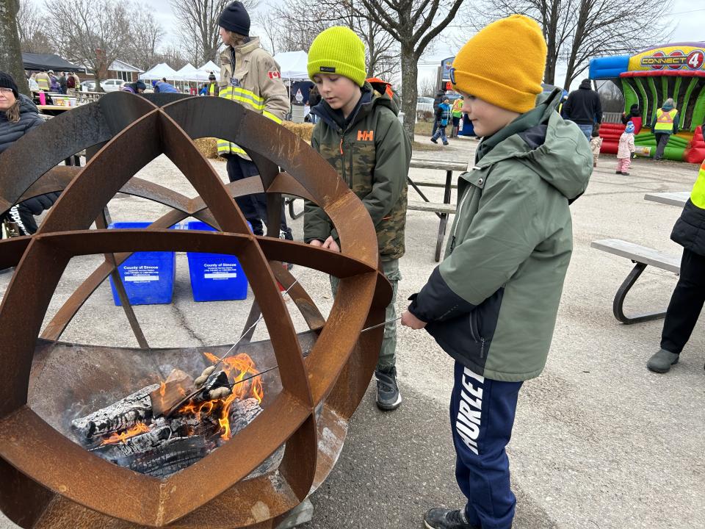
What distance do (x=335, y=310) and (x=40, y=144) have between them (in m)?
1.30

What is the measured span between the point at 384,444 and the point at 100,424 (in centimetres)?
134

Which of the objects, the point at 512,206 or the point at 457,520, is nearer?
the point at 512,206

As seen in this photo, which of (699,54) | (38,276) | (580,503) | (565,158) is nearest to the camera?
(38,276)

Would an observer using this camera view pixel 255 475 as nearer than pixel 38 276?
No

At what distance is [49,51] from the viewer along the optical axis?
48531 millimetres

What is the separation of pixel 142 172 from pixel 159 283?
20.3ft

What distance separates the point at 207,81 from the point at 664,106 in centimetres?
2221

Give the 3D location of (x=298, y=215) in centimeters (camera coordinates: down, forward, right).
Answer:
(-70, 700, -77)

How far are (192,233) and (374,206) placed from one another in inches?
48.3

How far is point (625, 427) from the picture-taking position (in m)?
2.75

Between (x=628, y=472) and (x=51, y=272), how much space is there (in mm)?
2625

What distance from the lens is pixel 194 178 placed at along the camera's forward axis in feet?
4.88

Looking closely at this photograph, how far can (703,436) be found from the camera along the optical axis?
8.87ft

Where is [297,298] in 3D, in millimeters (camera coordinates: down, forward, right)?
(170, 2434, -276)

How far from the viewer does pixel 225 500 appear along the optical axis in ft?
5.01

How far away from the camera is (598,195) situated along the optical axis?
9.61 m

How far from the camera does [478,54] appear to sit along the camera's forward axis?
5.24ft

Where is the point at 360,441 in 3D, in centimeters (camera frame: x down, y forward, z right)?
(92, 255, 4)

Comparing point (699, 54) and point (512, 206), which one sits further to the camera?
point (699, 54)

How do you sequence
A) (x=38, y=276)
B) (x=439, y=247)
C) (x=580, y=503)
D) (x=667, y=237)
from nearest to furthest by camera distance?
(x=38, y=276) < (x=580, y=503) < (x=439, y=247) < (x=667, y=237)

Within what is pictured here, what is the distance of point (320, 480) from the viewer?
1735 millimetres

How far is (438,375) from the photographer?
319 cm
